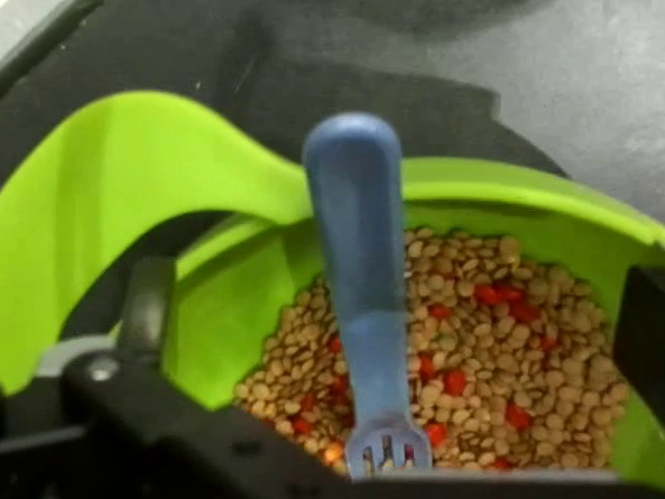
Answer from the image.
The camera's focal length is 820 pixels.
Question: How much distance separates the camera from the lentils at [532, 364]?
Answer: 258 mm.

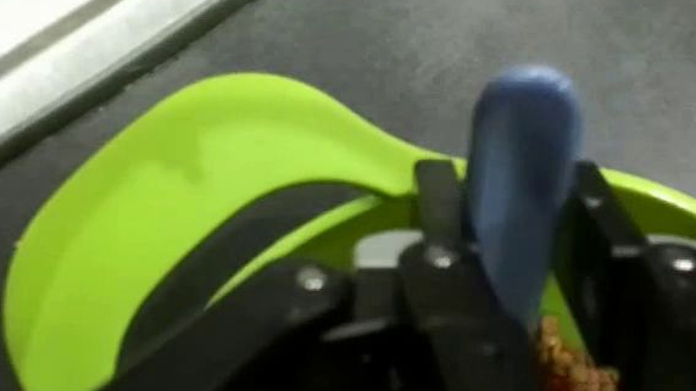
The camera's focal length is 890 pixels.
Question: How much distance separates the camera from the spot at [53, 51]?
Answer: 263 mm.

